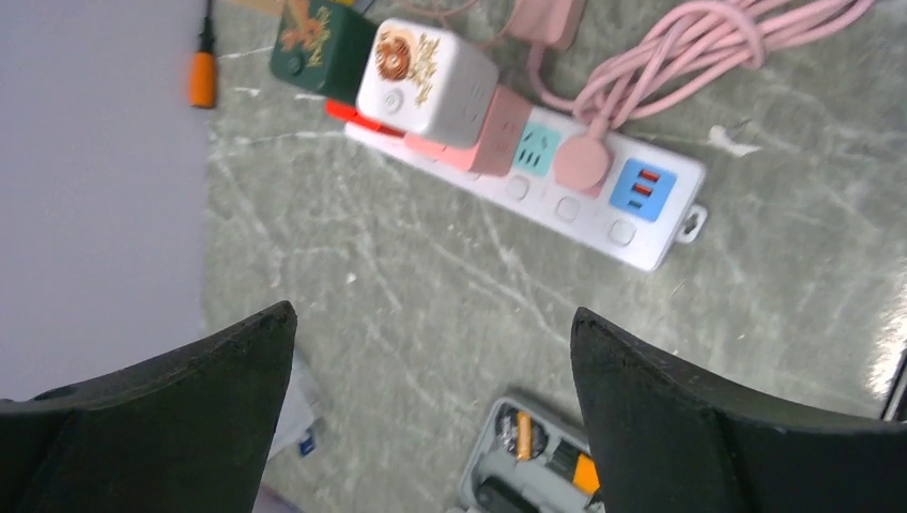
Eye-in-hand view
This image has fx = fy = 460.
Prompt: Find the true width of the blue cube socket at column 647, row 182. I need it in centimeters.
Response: 3.3 centimeters

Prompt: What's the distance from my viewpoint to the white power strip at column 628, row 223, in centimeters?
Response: 31.5 centimeters

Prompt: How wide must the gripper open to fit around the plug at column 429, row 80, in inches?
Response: 2.9 inches

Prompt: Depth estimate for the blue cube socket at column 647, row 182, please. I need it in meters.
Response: 0.305 meters

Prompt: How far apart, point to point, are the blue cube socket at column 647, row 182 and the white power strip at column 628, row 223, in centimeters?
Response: 3.0 centimeters

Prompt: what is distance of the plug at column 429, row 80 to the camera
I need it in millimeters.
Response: 247 millimeters

